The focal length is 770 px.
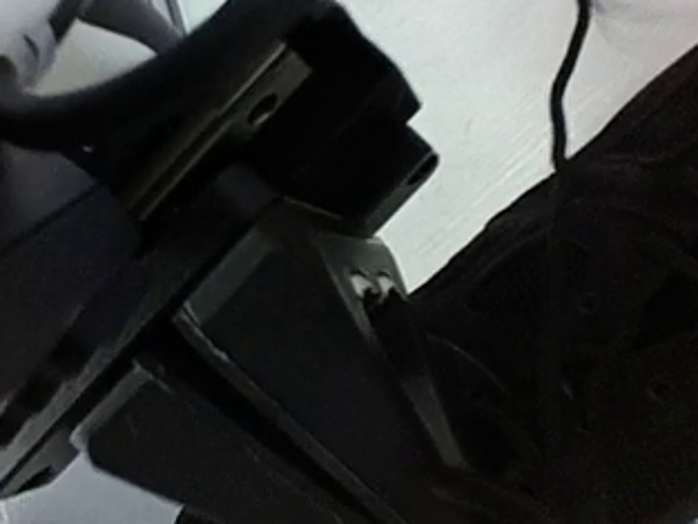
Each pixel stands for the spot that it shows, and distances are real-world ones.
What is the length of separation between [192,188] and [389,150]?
0.047 meters

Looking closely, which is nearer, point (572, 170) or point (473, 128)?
point (572, 170)

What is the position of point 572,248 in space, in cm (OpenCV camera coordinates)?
(4.6, -0.2, 15.6)

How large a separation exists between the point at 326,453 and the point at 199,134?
50 millimetres

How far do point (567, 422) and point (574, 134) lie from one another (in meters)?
0.121

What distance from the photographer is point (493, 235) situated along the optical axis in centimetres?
17.8

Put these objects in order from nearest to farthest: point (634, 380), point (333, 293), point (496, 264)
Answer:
point (333, 293)
point (634, 380)
point (496, 264)

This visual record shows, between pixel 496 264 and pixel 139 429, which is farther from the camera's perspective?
pixel 496 264

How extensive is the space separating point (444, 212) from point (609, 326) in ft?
0.460

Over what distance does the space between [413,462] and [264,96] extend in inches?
2.33

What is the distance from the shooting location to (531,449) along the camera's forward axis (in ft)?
0.469

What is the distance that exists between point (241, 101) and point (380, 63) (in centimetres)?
2.5

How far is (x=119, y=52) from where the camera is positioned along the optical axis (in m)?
0.106

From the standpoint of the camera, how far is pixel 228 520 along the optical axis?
112 millimetres

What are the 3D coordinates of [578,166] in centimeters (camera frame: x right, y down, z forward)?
(5.2, -2.1, 16.9)

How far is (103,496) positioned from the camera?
498 millimetres

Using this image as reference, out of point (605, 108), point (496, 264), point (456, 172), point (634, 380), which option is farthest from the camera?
point (456, 172)

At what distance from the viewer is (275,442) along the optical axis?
0.363ft

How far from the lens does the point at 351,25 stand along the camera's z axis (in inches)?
4.42

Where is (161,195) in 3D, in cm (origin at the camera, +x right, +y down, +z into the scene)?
(-2.8, -1.0, 11.2)

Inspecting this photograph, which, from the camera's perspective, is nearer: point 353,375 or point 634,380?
point 353,375

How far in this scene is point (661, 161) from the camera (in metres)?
0.145

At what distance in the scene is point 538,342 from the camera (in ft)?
0.492
